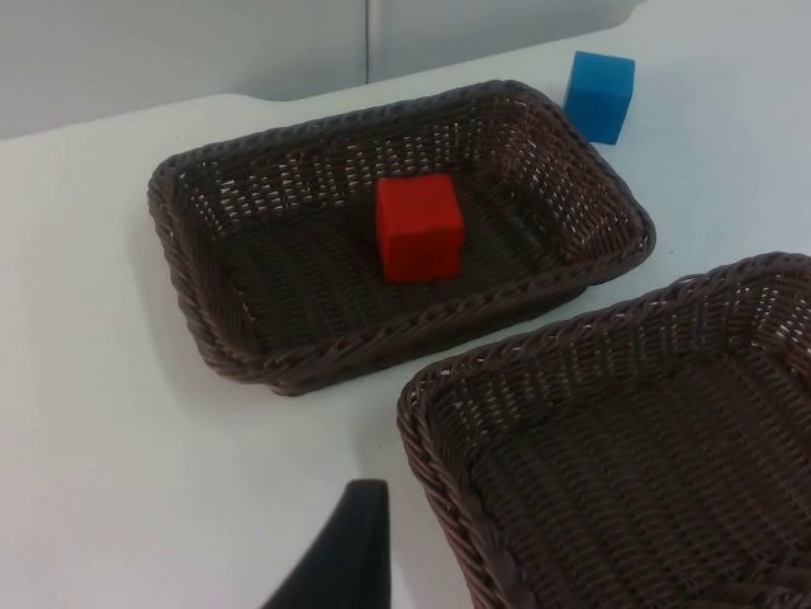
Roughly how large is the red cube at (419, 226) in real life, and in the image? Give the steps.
True span ≈ 6.8 cm
Opposite edges: (415, 176), (424, 280)
Apparent span = √((424 − 415)² + (280 − 176)²) = 104 px
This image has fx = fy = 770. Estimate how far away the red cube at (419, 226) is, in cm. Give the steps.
Distance from the camera = focal length × true span / apparent span = 770 × 6.8 / 104 = 50.3 cm
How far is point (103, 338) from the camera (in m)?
0.51
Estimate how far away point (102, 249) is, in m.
0.55
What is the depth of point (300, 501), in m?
0.45
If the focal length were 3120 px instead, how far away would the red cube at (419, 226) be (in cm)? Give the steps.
Distance from the camera = focal length × true span / apparent span = 3120 × 6.8 / 104 = 204.0 cm
